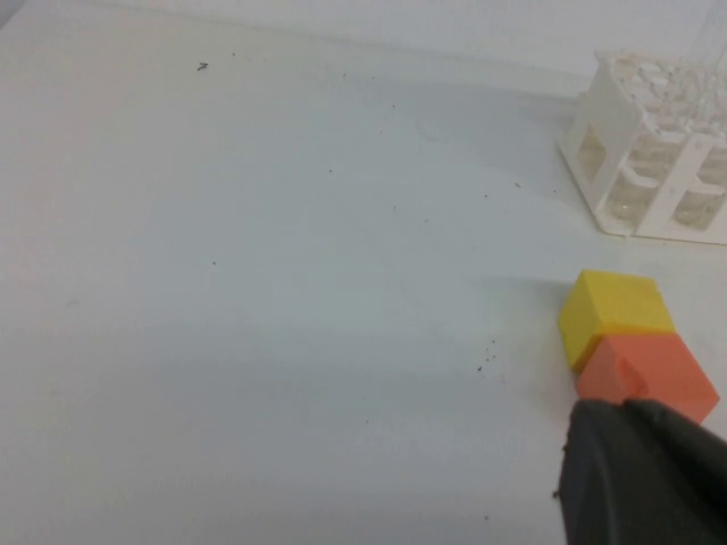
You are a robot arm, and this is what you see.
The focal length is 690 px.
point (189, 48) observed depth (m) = 0.547
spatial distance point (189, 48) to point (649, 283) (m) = 0.393
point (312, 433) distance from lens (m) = 0.282
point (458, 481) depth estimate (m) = 0.273
